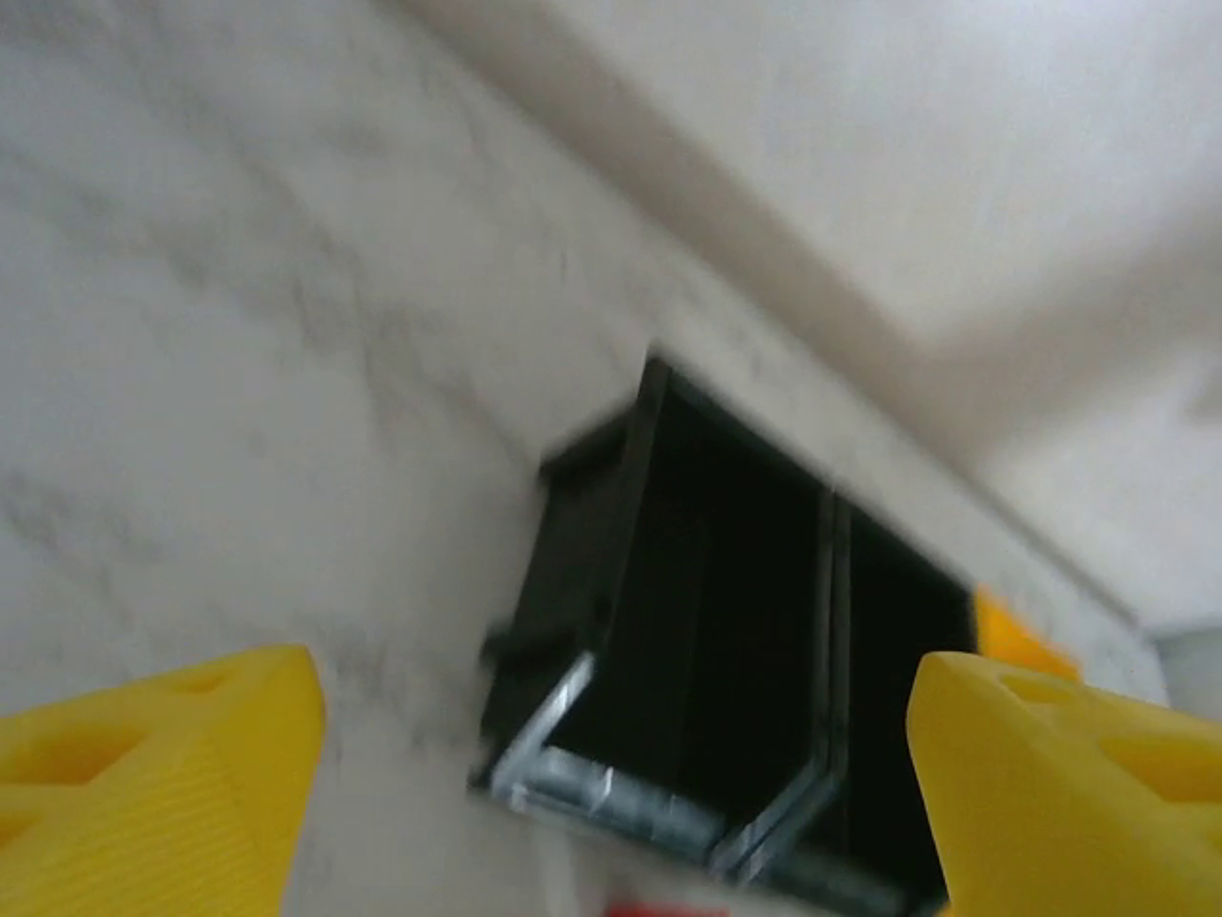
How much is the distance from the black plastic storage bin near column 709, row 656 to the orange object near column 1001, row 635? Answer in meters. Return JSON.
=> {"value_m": 0.198}
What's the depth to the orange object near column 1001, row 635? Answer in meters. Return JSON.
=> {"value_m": 0.433}
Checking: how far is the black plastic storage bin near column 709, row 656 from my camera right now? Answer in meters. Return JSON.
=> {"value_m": 0.356}
